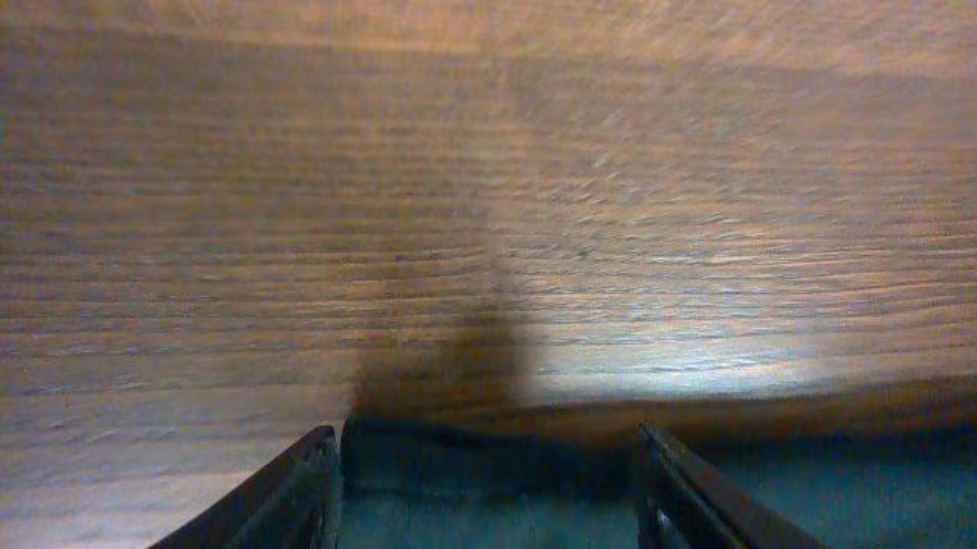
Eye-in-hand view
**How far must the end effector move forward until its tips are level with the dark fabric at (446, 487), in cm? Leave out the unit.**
0.8

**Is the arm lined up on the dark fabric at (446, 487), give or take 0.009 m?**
no

